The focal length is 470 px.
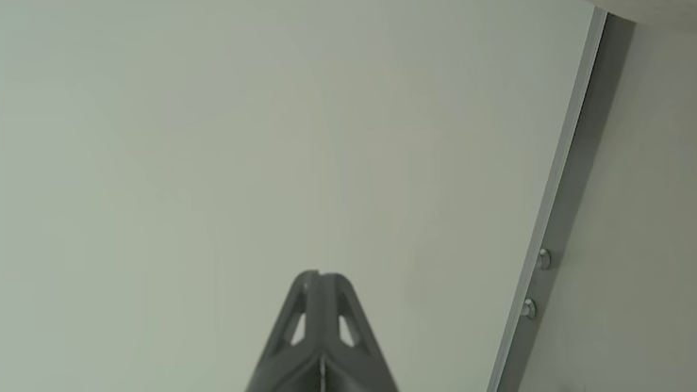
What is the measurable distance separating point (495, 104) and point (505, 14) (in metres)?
0.11

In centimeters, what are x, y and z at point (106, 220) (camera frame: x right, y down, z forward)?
(-33.5, 3.4, 61.4)

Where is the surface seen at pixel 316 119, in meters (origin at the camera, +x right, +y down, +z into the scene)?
(-0.043, -0.100, 0.624)

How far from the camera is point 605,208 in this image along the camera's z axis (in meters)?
0.71

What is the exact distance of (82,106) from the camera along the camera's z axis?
558mm

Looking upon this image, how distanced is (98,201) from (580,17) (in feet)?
2.20

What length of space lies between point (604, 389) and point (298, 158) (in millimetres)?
559

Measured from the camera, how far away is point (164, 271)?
659mm

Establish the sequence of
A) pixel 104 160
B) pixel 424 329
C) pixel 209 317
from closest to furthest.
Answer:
pixel 104 160 < pixel 209 317 < pixel 424 329

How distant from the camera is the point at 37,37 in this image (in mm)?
523

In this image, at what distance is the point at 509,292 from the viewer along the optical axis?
0.79 m

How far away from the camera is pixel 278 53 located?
0.59 metres

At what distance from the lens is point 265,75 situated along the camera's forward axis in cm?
59.3

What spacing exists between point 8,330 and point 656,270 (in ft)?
3.02

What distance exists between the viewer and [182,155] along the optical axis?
0.60m

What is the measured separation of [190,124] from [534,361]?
0.73 m

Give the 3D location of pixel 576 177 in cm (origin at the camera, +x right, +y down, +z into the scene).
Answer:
(36.1, -2.7, 77.5)

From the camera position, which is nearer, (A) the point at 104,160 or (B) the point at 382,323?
(A) the point at 104,160

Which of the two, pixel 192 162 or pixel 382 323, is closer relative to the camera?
pixel 192 162

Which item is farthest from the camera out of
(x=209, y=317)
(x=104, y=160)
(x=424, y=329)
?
(x=424, y=329)

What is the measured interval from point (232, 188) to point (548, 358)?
0.62 metres

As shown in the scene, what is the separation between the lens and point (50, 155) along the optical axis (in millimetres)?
570

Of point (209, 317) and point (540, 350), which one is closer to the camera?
point (209, 317)
